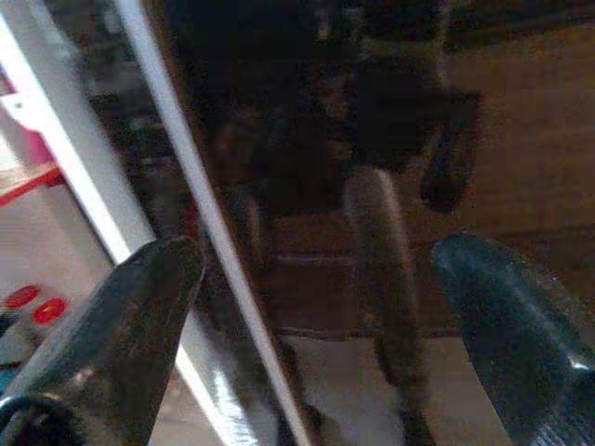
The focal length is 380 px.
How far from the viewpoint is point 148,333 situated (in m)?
0.067

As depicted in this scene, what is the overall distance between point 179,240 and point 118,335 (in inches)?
1.47

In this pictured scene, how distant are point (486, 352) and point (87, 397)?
74 millimetres

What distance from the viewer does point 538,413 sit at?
0.064 meters

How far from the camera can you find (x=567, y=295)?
0.068 meters

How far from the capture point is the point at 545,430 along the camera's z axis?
2.50 inches

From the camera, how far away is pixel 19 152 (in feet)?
3.011

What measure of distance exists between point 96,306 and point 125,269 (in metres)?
0.011

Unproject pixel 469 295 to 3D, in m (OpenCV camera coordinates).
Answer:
(0.038, 0.017, 0.084)

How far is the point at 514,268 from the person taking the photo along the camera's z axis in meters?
0.074

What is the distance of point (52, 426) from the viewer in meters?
0.052

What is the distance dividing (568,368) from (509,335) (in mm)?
12

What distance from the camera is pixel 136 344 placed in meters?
0.063

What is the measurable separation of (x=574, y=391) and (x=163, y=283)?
0.074m

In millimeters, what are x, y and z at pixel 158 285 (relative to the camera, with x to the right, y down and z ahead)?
(-28, 14, 75)

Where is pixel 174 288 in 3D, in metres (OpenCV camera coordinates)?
(-0.027, 0.015, 0.082)

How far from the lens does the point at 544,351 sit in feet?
0.198

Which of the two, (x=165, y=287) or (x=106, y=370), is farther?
(x=165, y=287)

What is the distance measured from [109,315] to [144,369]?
0.45 inches
